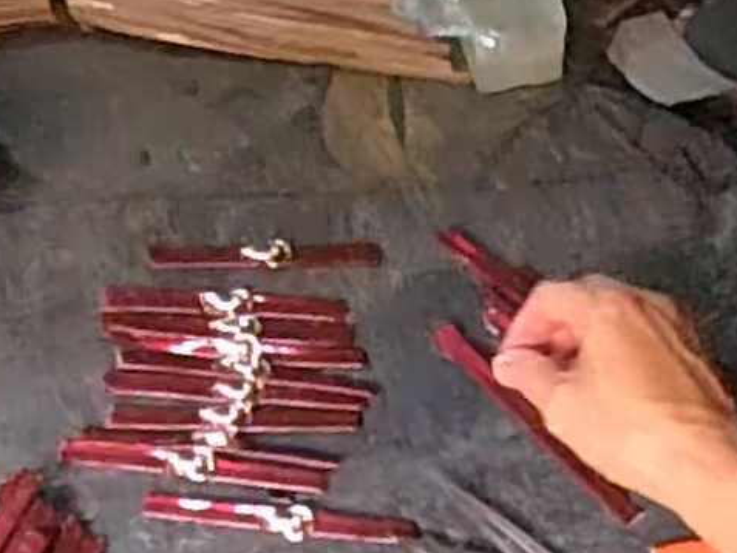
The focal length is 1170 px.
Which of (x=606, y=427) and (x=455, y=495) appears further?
(x=455, y=495)

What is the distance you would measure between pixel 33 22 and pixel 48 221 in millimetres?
180

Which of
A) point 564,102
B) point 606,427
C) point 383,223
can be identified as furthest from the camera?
point 564,102

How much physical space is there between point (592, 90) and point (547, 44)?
0.046 metres

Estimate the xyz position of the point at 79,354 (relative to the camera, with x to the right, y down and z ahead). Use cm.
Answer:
(-16.3, 4.4, 65.8)

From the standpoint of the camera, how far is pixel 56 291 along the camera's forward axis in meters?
0.680

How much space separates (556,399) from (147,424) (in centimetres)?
23.7

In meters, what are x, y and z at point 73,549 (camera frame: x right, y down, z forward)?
(-0.150, 0.139, 0.596)

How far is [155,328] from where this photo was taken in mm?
666

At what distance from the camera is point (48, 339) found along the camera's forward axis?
66.3cm

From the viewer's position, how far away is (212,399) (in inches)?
25.30

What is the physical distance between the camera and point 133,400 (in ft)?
2.113

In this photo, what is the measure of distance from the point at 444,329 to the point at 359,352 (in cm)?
5.0

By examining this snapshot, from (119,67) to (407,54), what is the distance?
0.197 metres

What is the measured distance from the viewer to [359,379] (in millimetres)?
645

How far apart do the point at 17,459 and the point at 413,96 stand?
13.56 inches

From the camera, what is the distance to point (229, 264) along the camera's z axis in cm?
68.5

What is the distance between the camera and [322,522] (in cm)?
60.4

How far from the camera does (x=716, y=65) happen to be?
807 millimetres

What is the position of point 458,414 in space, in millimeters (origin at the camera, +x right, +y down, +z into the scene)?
(49, 75, 633)

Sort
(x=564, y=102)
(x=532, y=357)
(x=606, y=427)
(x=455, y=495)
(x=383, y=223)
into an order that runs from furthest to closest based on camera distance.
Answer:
(x=564, y=102)
(x=383, y=223)
(x=455, y=495)
(x=532, y=357)
(x=606, y=427)

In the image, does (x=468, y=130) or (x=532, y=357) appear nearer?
(x=532, y=357)
